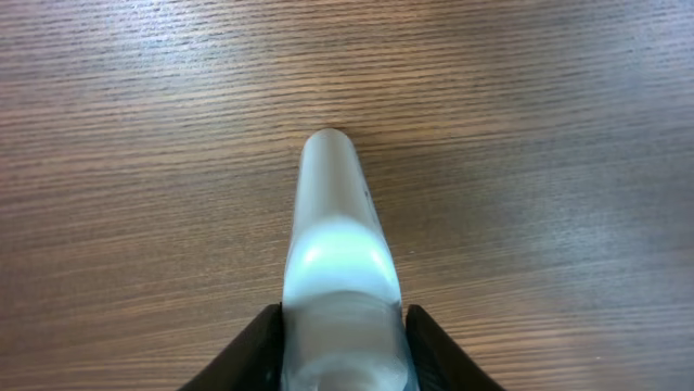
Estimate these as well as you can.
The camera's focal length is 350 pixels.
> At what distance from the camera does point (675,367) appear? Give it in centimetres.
25.5 centimetres.
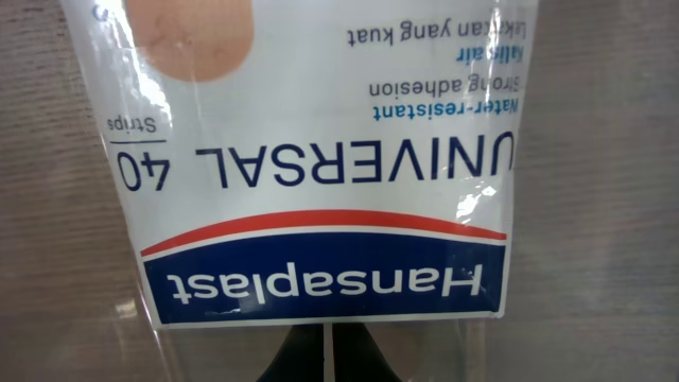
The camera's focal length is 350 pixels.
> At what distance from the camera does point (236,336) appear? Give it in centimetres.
12.7 centimetres.
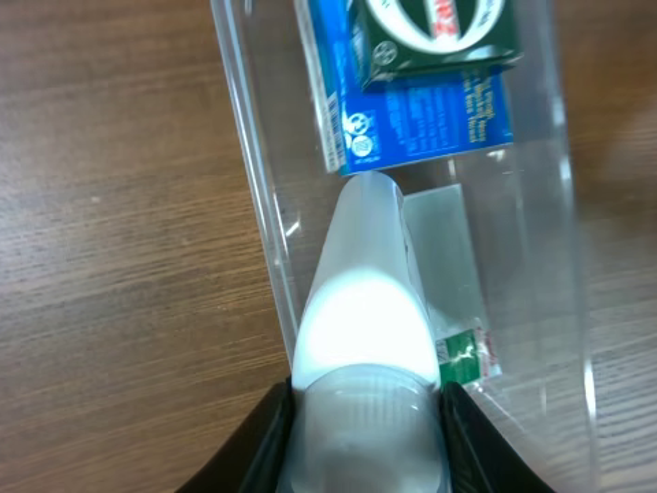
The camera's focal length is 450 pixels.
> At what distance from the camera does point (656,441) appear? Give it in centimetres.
32.1 centimetres.
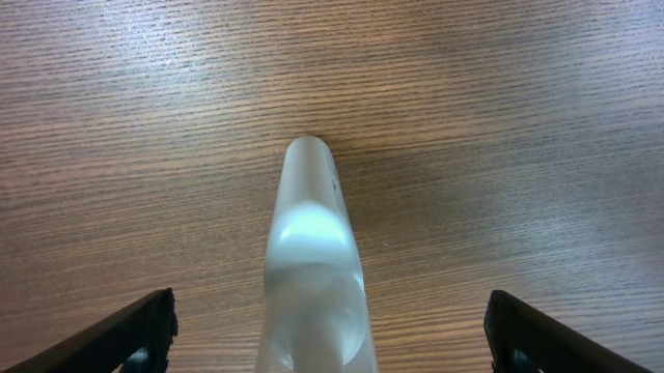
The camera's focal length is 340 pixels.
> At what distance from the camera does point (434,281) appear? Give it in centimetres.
22.8 centimetres.
